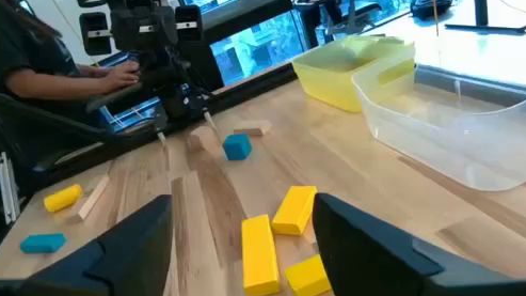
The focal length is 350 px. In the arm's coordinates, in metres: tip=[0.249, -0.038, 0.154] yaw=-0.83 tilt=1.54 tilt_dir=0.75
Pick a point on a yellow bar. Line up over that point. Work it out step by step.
Yellow bar: at (261, 269)
Going straight down, the gripper lands: below the picture
Error right in the picture ~ -0.026 m
Error up in the picture ~ 0.142 m
Picture right, in the arm's axes = (cos(yaw), sin(yaw)) = (cos(-0.83), sin(-0.83)) = (0.675, -0.738)
Picture up, in the arm's axes = (-sin(yaw), cos(yaw)) = (0.738, 0.675)
Move = error right * picture right + error up * picture up = -0.026 * (0.675, -0.738) + 0.142 * (0.738, 0.675) = (0.087, 0.115) m
New position = tip + move = (0.249, -0.038) + (0.087, 0.115) = (0.336, 0.077) m
Distance to move = sqrt(0.087**2 + 0.115**2) = 0.144 m
Lined up to begin with (within 0.02 m)? 0.144 >= 0.02, so no
